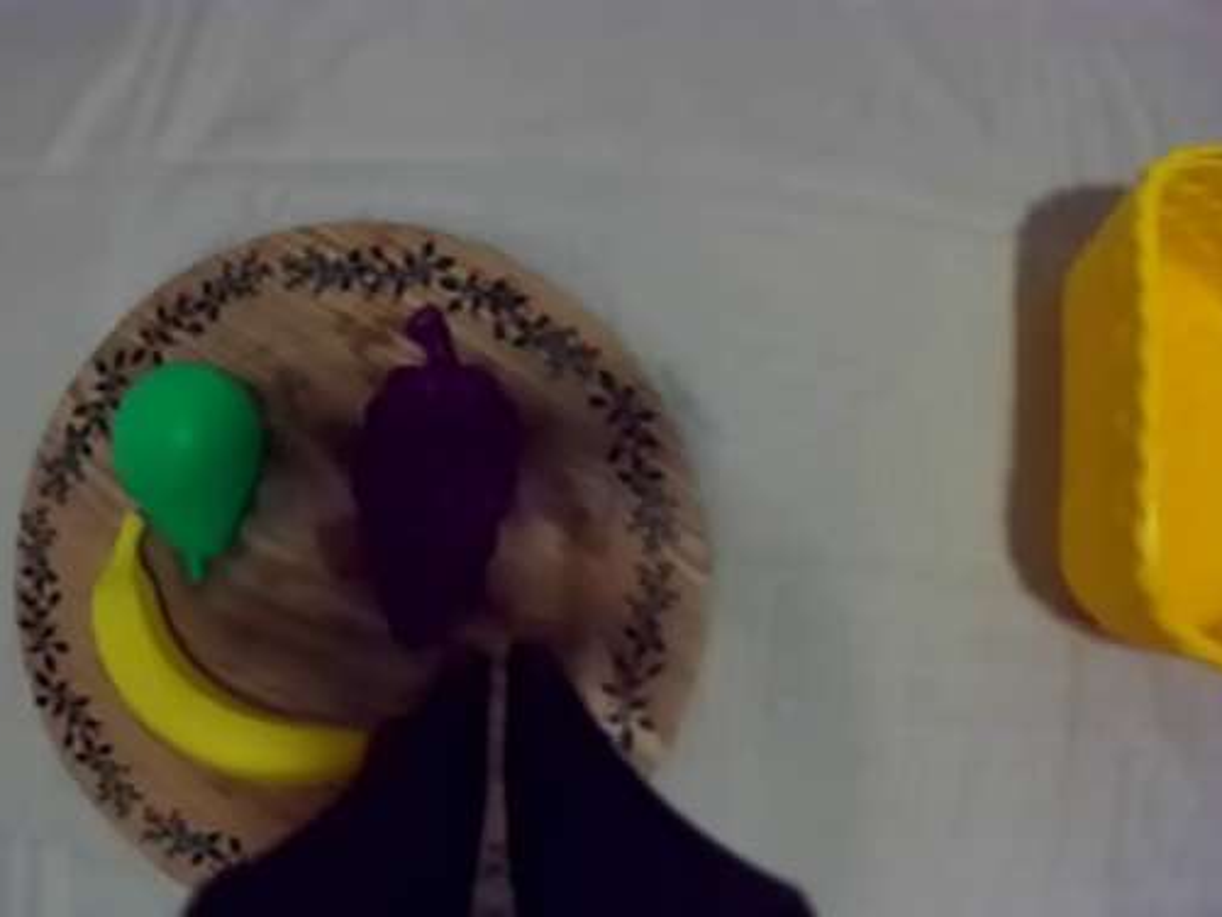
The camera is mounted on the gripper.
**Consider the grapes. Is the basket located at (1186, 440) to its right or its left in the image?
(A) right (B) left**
(A)

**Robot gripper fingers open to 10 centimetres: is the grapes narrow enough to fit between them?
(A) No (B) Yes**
(B)

